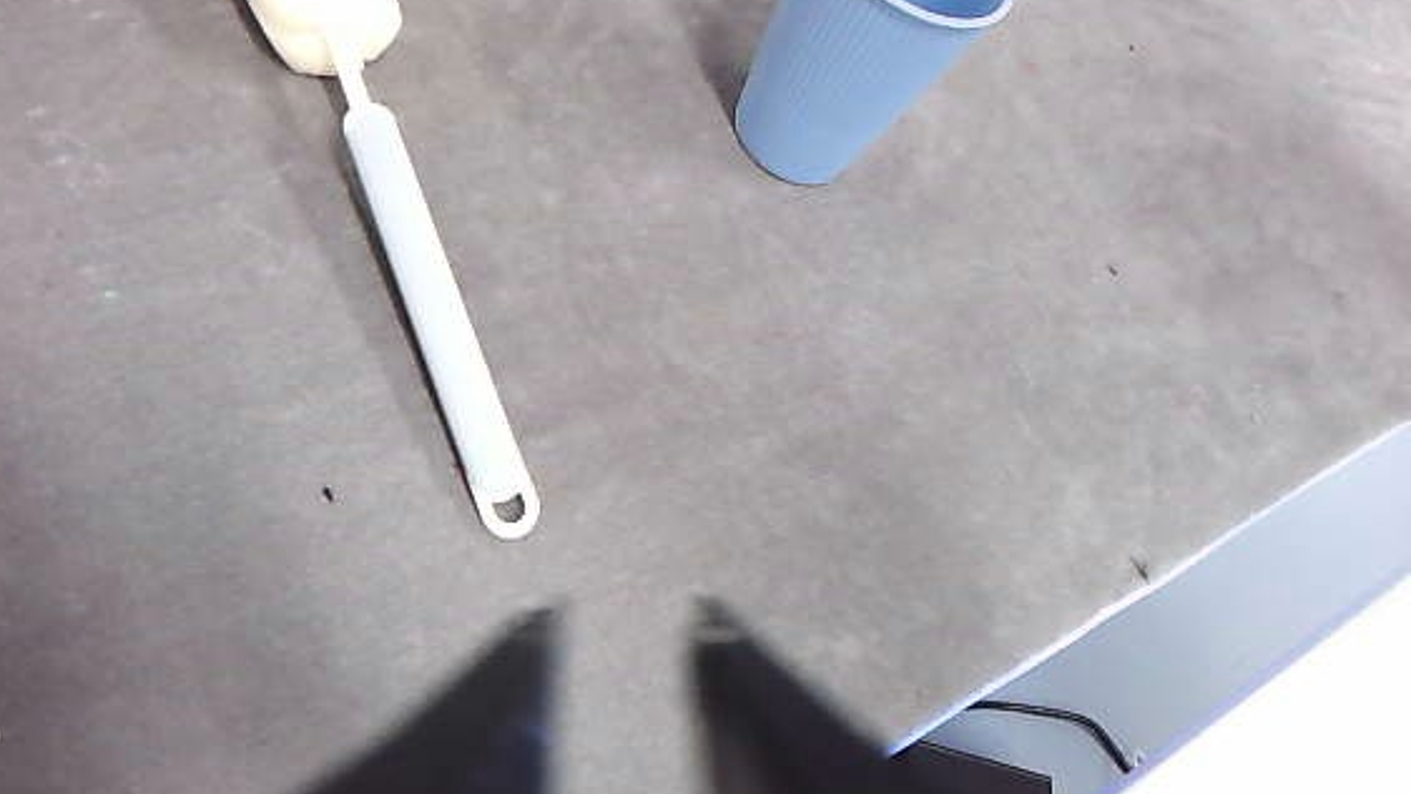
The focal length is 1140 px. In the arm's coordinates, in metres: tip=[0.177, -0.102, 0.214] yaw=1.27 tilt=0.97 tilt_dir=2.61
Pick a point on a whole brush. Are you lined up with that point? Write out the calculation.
Whole brush: pixel (375, 179)
Spot straight below the gripper: (582, 688)
Offset right in the picture ≈ -0.031 m
Offset up in the picture ≈ 0.235 m
Picture right, in the arm's axes = (cos(yaw), sin(yaw)) = (cos(1.27), sin(1.27)) = (0.296, 0.955)
Picture up, in the arm's axes = (-sin(yaw), cos(yaw)) = (-0.955, 0.296)
Move = offset right × picture right + offset up × picture up = -0.031 × (0.296, 0.955) + 0.235 × (-0.955, 0.296) = (-0.234, 0.040) m
Goal = tip + move = (0.177, -0.102) + (-0.234, 0.040) = (-0.057, -0.062) m
Length of the move = √((-0.234)² + 0.040²) = 0.237 m
Lined up (within 0.02 m)? 0.237 ≥ 0.02, so no
